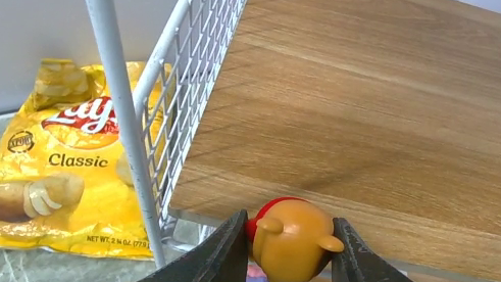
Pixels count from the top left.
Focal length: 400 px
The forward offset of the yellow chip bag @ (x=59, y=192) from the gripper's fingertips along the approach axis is 13.8 cm.
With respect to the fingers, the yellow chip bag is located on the left.
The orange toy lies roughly 3.0 cm from the fingertips.
